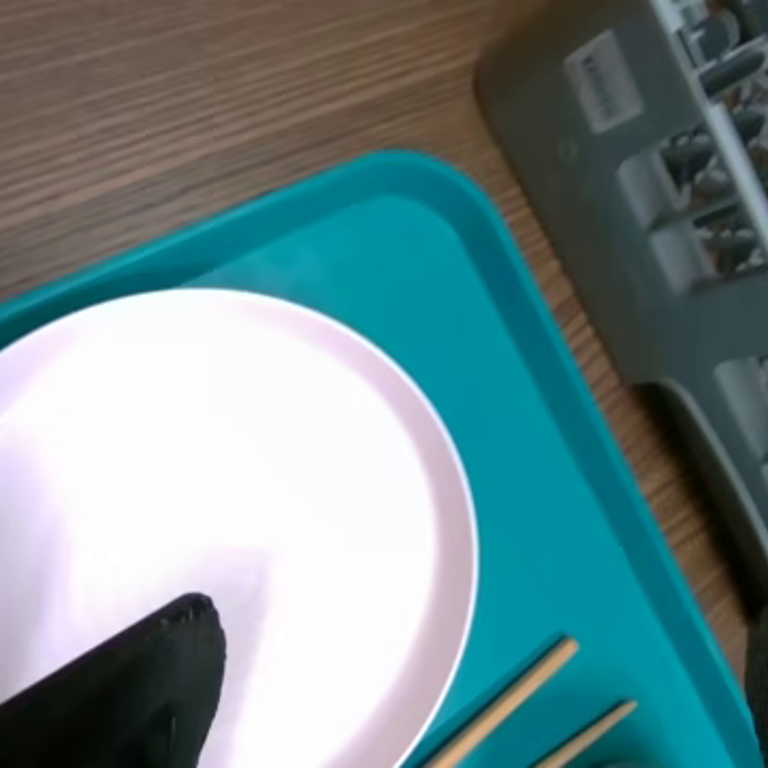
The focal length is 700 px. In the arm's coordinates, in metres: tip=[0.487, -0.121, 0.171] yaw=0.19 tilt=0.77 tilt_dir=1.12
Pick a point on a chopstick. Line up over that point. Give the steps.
Chopstick: pixel (483, 724)
Spot straight below the gripper: (238, 537)
Offset right in the image ≈ 0.099 m
Offset up in the image ≈ -0.078 m
Image right, in the arm's axes = (cos(yaw), sin(yaw)) = (cos(0.19), sin(0.19)) = (0.982, 0.189)
Image up, in the arm's axes = (-sin(yaw), cos(yaw)) = (-0.189, 0.982)
Move = offset right × image right + offset up × image up = 0.099 × (0.982, 0.189) + (-0.078) × (-0.189, 0.982) = (0.112, -0.058) m
Target = tip + move = (0.487, -0.121) + (0.112, -0.058) = (0.599, -0.179) m
Distance to move = √(0.112² + (-0.058)²) = 0.126 m
Lined up to begin with (within 0.02 m)? 0.126 ≥ 0.02, so no
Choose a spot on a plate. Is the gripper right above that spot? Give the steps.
Plate: pixel (190, 446)
Spot straight below the gripper: (238, 537)
Offset right in the image ≈ -0.018 m
Offset up in the image ≈ 0.031 m
Image right, in the arm's axes = (cos(yaw), sin(yaw)) = (cos(0.19), sin(0.19)) = (0.982, 0.189)
Image up, in the arm's axes = (-sin(yaw), cos(yaw)) = (-0.189, 0.982)
Move = offset right × image right + offset up × image up = -0.018 × (0.982, 0.189) + 0.031 × (-0.189, 0.982) = (-0.024, 0.027) m
Target = tip + move = (0.487, -0.121) + (-0.024, 0.027) = (0.463, -0.094) m
Distance to move = √((-0.024)² + 0.027²) = 0.036 m
Lined up (within 0.02 m)? 0.036 ≥ 0.02, so no
